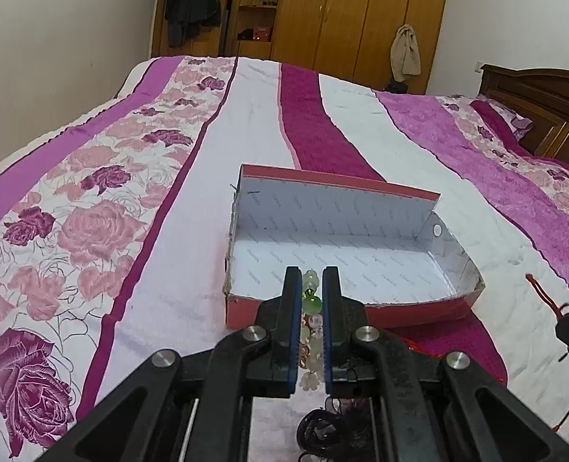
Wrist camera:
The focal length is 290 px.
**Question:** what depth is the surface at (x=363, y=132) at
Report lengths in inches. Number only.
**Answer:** 34.1

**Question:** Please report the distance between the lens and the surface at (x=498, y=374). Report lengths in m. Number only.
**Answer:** 0.215

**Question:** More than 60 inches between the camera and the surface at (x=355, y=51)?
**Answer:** yes

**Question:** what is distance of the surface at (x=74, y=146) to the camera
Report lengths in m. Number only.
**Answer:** 0.497

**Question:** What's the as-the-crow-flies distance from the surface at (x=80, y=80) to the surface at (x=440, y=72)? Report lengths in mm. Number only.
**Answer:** 3101

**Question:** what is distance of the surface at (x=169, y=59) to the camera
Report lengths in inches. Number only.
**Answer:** 43.1

